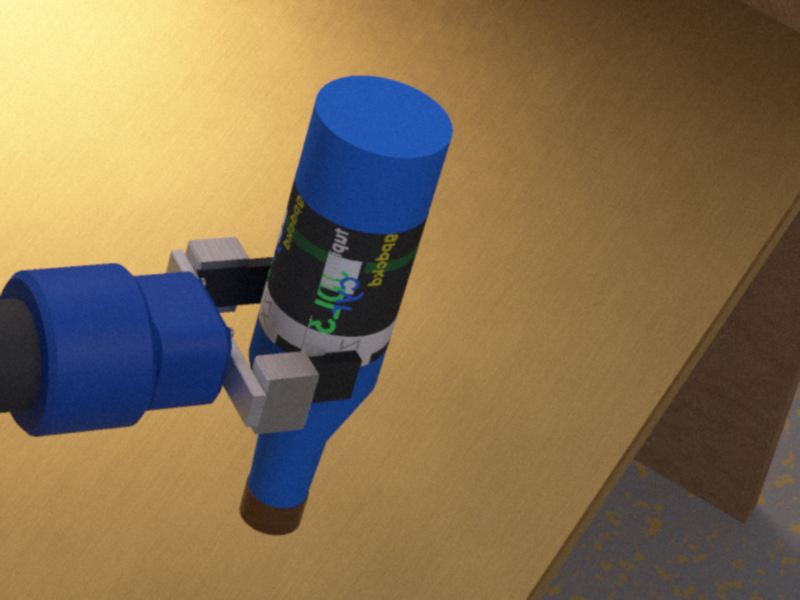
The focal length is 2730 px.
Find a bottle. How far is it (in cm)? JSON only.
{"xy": [342, 264], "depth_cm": 116.8}
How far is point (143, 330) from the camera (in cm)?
114.7
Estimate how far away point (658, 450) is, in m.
2.240
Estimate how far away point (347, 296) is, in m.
1.178
